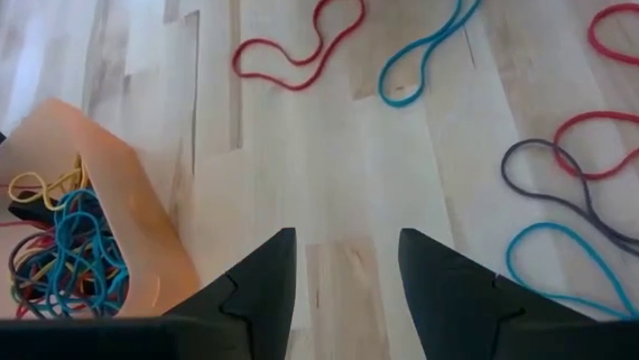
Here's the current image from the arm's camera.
Between the point at (333, 111) and the point at (468, 209), the nearer to the camera turns out to be the point at (468, 209).
Between the point at (241, 248) and the point at (170, 105), the nearer to the camera turns out to be the point at (241, 248).
As far as I can tell, the point at (335, 264) is 21.7 centimeters from the camera.
The distance between the lens and the point at (55, 300) is 24.8 centimeters.
